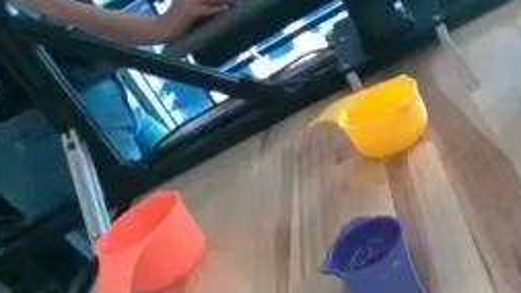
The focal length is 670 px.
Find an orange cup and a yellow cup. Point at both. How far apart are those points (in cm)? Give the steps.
Orange cup: pixel (155, 244), depth ≈ 55.7 cm
Yellow cup: pixel (379, 116), depth ≈ 58.3 cm
Difference in the image plane ≈ 21.9 cm
Depth difference = 58.3 − 55.7 = 2.6 cm
Total distance = √(difference in the image plane² + depth difference²) = √(21.9² + 2.6²) = 22.1 cm
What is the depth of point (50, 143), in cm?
87.1
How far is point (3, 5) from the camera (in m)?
0.69
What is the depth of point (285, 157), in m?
0.67
